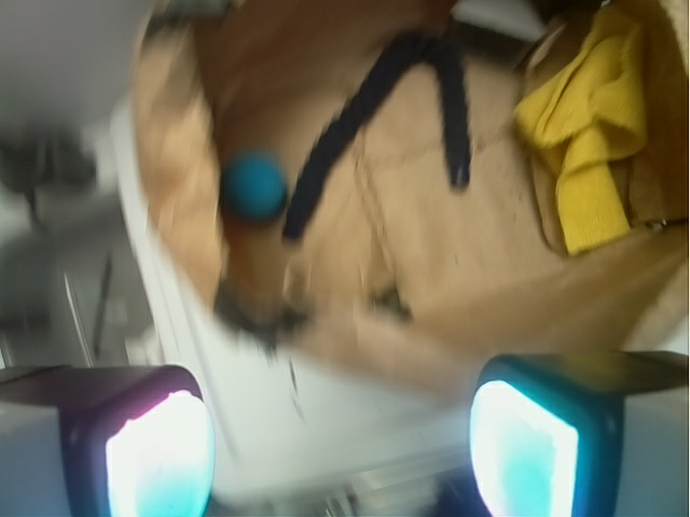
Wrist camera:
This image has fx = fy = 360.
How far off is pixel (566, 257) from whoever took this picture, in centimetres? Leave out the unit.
21.9
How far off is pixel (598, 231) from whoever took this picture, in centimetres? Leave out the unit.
20.1
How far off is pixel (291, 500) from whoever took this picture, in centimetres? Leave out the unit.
25.2
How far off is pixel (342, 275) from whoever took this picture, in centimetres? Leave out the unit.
24.4
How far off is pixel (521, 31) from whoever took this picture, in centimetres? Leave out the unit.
20.1
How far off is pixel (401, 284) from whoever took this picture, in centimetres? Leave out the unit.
23.8
